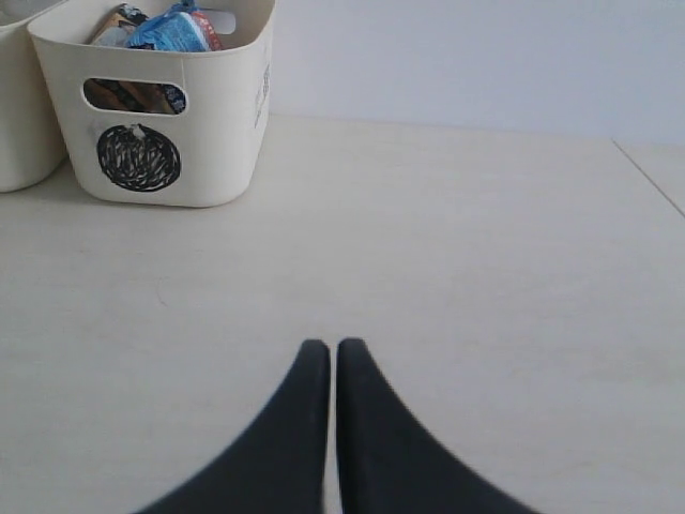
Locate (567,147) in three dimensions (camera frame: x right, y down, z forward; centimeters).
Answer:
(27.6, -10.7, 64.5)

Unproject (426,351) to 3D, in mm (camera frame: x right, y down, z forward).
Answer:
(58, 79, 357)

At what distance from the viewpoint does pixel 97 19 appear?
52.0 cm

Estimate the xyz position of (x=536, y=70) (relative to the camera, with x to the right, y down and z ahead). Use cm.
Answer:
(22.8, -19.2, 61.9)

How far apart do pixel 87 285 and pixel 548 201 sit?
426mm

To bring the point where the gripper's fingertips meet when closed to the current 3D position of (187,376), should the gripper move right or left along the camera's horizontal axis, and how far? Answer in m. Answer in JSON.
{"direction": "left", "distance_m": 0.094}

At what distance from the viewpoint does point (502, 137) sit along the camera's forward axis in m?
0.66

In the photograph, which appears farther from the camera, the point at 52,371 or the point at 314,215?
the point at 314,215

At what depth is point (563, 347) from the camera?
370 millimetres

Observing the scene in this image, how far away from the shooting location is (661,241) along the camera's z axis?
1.605ft

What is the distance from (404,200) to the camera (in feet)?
1.69

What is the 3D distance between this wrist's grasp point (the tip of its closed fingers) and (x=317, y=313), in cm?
26.1

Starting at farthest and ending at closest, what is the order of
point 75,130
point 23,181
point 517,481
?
point 23,181, point 75,130, point 517,481

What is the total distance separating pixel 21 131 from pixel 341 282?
0.30 m

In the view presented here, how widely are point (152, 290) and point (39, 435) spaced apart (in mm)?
122

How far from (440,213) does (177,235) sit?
24.0 cm

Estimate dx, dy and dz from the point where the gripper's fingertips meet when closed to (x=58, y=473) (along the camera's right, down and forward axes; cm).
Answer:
(-14.4, 9.0, 15.2)

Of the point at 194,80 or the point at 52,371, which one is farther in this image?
the point at 194,80

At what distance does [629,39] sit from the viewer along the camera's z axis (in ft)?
1.95

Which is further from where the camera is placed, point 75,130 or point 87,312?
point 75,130

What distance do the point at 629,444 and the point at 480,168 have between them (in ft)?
1.10

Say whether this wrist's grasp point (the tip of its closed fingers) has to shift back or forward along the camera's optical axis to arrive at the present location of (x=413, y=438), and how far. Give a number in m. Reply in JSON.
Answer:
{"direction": "back", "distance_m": 0.043}

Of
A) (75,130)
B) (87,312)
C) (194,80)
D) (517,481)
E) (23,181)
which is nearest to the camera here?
(517,481)

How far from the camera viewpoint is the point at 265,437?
0.08 meters

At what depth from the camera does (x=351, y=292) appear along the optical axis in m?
0.40

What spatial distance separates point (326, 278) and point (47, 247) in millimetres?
221

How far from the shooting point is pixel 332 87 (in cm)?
64.0
